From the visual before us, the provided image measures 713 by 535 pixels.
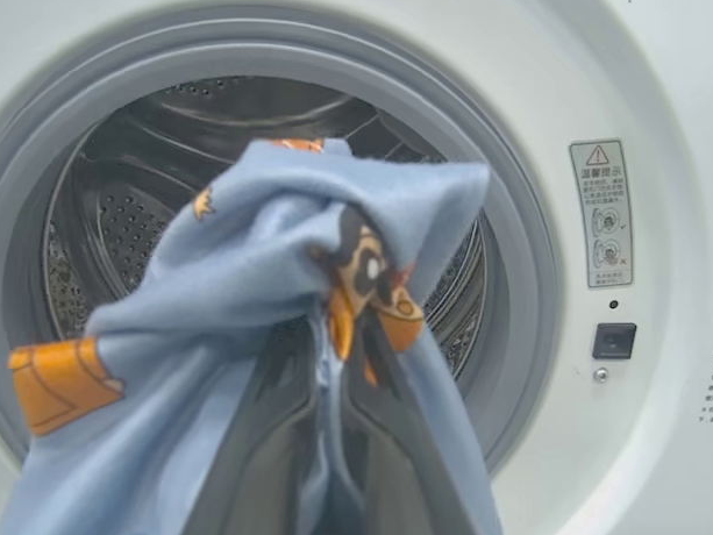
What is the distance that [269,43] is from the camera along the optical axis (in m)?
0.270

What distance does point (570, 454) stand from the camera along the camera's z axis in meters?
0.363

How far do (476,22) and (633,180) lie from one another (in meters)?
0.118

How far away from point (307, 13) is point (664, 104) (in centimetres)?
17.6

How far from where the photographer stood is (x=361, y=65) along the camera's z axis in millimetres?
271

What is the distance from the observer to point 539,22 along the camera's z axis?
26.9 cm

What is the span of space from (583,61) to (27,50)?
0.866ft

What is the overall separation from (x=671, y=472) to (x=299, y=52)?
32.2 cm

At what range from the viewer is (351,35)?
0.886 ft

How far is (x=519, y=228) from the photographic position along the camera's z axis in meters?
0.301

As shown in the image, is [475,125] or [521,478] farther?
[521,478]

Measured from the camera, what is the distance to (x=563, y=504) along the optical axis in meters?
0.374

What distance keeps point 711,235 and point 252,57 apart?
24.9 centimetres

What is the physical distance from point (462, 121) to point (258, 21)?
10.8 cm

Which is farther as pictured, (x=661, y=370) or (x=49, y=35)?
(x=661, y=370)

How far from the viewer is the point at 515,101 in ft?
0.931

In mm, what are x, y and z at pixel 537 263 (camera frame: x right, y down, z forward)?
(97, -2, 313)

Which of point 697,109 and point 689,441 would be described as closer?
point 697,109

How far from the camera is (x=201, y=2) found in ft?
0.852

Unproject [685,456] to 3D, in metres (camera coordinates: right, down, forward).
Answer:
(0.195, 0.112, 0.345)

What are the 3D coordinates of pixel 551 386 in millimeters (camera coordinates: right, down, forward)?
(115, 71, 346)
